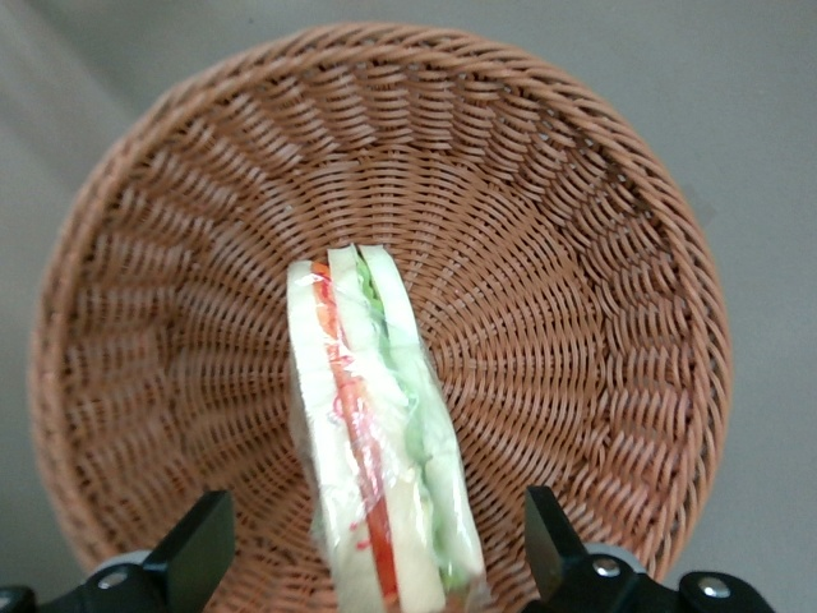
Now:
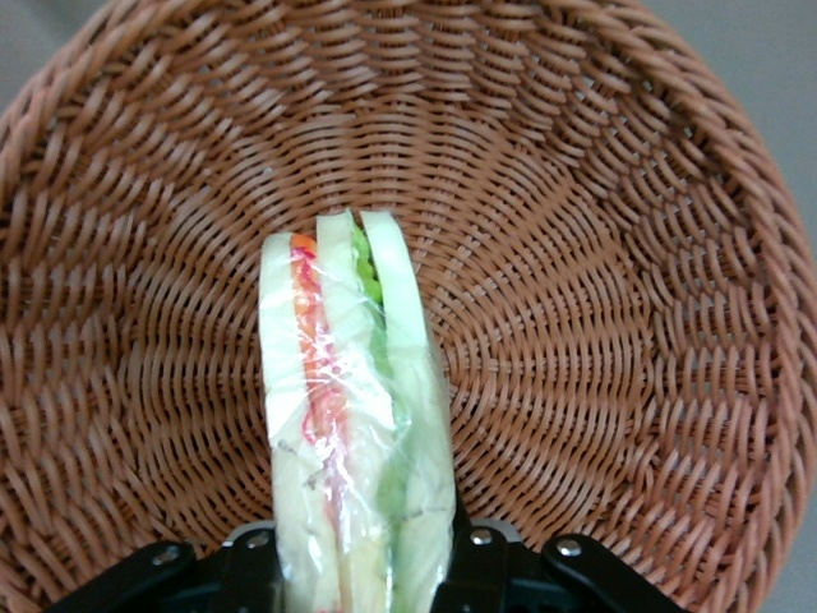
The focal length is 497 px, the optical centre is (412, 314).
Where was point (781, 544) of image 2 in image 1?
[697, 502]
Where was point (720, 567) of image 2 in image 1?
[651, 521]
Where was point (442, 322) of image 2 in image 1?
[430, 329]
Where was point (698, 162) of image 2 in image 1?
[630, 201]
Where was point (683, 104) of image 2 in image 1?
[614, 158]
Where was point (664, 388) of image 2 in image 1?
[613, 381]
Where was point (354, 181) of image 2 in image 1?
[358, 216]
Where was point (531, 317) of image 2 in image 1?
[503, 324]
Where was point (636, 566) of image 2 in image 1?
[590, 525]
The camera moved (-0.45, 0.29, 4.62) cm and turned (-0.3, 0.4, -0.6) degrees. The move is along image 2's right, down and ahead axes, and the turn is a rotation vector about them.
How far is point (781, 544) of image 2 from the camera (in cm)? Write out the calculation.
In image 1: (697, 502)
Lens distortion: small
Without the rotation = (697, 502) rotated by (0.3, -0.4, 0.6) degrees = (690, 501)
Shift in x = 690 - 781 = -91 px
Pixels from centre = 690 - 412 = 278 px
Depth = (focal length * move right - pixels from centre * move ahead) / shift = (497 * (-0.45) - 278 * 4.62) / (-91) = (-223.65 - 1284.36) / (-91) = -1508.01 / (-91) = 16.6 cm
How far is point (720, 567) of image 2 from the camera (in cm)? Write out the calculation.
In image 1: (651, 521)
Lens distortion: small
Without the rotation = (651, 521) rotated by (0.3, -0.4, 0.6) degrees = (644, 520)
Shift in x = 644 - 720 = -76 px
Pixels from centre = 644 - 412 = 232 px
Depth = (focal length * move right - pixels from centre * move ahead) / shift = (497 * (-0.45) - 232 * 4.62) / (-76) = (-223.65 - 1071.84) / (-76) = -1295.49 / (-76) = 17.0 cm
